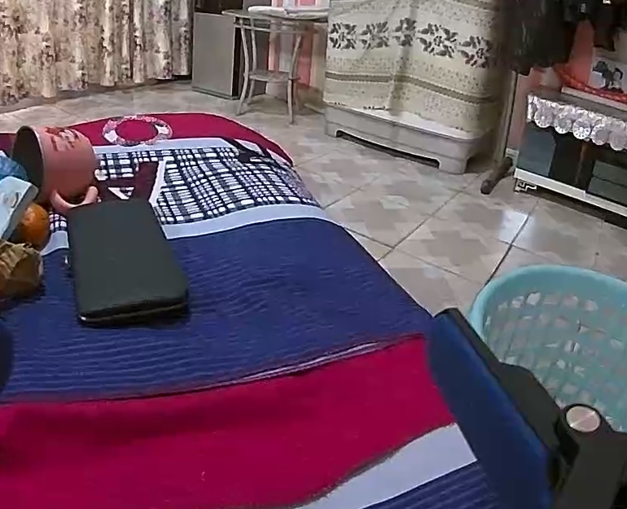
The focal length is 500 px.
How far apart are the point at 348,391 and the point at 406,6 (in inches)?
75.87

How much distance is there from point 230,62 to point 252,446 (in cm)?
277.6

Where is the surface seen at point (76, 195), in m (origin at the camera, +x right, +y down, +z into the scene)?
(-0.226, -0.053, 0.441)

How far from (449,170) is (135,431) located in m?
1.999

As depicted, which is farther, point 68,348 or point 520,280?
point 520,280

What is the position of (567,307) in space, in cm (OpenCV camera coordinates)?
(25.5, 6.1, 45.5)

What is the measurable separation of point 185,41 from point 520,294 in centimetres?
297.1

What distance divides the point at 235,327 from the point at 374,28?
1.949 metres

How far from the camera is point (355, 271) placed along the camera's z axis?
410 mm

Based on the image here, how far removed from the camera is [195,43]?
9.191 ft

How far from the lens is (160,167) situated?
52.2 cm

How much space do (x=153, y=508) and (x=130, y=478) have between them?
21mm

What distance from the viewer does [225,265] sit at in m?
0.392

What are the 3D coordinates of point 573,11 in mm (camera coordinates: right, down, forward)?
(1035, -840, 1560)

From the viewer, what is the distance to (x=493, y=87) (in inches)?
76.94

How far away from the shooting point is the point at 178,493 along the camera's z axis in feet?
0.720

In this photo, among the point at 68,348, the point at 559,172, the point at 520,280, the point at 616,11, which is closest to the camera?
the point at 68,348

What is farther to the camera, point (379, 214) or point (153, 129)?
point (379, 214)

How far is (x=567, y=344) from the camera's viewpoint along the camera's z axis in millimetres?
469

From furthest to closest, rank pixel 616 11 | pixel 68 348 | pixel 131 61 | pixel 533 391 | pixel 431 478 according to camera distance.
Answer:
pixel 131 61, pixel 616 11, pixel 68 348, pixel 431 478, pixel 533 391

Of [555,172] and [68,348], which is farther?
[555,172]

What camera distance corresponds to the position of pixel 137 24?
8.508 feet

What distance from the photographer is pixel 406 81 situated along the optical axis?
1998 millimetres
